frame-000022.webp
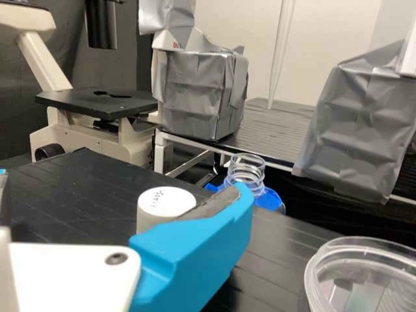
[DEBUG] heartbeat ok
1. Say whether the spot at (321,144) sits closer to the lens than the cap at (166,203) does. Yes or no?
no
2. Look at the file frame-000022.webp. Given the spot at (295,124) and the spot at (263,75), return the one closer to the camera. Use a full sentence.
Comparing the spot at (295,124) and the spot at (263,75), the smaller distance from the camera belongs to the spot at (295,124).
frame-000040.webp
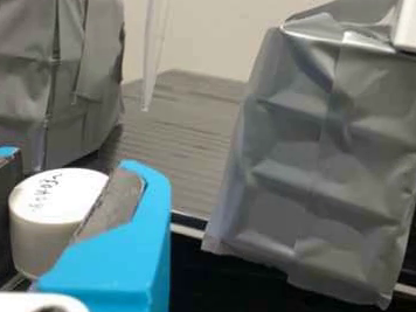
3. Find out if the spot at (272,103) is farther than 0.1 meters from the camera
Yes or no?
yes
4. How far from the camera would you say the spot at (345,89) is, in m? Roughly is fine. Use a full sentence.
From the lens, the spot at (345,89) is about 0.22 meters away.
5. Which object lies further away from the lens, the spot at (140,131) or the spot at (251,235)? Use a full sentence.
Of the pair the spot at (140,131) and the spot at (251,235), the one farther out is the spot at (140,131).
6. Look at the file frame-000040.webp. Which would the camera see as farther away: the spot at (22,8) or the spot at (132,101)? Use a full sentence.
Between the spot at (22,8) and the spot at (132,101), the more distant from the lens is the spot at (132,101).
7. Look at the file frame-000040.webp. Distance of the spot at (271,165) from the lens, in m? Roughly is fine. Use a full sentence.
Relative to the camera, the spot at (271,165) sits at a depth of 0.24 meters.
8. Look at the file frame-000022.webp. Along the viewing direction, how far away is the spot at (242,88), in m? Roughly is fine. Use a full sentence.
Measured from the camera, the spot at (242,88) is 0.42 meters away.
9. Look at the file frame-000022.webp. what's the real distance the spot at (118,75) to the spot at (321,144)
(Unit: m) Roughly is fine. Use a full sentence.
Going straight from the spot at (118,75) to the spot at (321,144) covers 1.11 meters.
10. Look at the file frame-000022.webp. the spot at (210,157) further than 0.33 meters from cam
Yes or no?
yes
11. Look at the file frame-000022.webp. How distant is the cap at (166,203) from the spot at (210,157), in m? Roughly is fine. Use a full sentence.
Between the spot at (210,157) and the cap at (166,203), the distance is 0.50 meters.
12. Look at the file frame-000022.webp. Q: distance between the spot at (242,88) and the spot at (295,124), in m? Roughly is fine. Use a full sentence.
The real-world distance between the spot at (242,88) and the spot at (295,124) is approximately 0.18 meters.
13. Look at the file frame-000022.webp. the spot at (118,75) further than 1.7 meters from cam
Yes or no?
no
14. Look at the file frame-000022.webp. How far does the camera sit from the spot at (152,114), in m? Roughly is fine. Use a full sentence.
The camera sees the spot at (152,114) at a depth of 0.44 meters.
